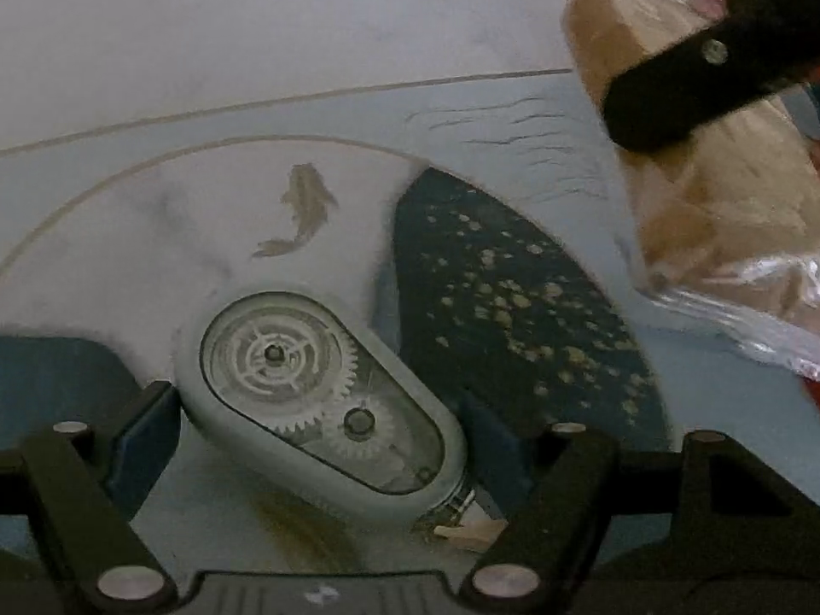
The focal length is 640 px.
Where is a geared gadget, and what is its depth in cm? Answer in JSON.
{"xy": [285, 379], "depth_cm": 13.6}
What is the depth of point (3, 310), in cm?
18.8
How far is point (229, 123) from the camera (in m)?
0.262
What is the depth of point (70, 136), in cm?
24.4
